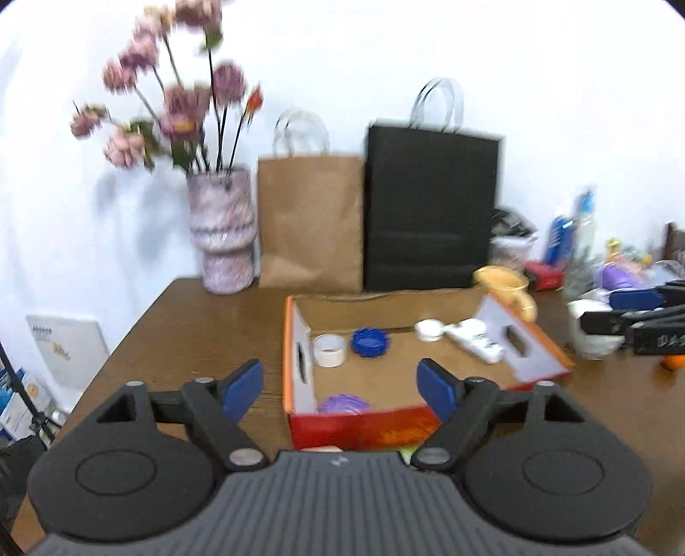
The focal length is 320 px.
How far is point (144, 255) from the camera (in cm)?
69.1
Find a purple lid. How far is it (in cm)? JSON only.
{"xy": [341, 403], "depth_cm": 32.8}
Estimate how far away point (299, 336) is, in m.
0.414
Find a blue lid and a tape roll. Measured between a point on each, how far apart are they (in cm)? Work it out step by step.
Blue lid: pixel (370, 342), depth ≈ 44.3 cm
Tape roll: pixel (329, 351), depth ≈ 43.2 cm
Gap in the image plane ≈ 5.9 cm
Depth gap = 44.3 − 43.2 = 1.1 cm
Distance = √(gap in the image plane² + depth gap²) = √(5.9² + 1.1²) = 6.0 cm
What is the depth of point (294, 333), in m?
0.393
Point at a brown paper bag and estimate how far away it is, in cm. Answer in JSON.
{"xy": [311, 223], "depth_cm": 61.0}
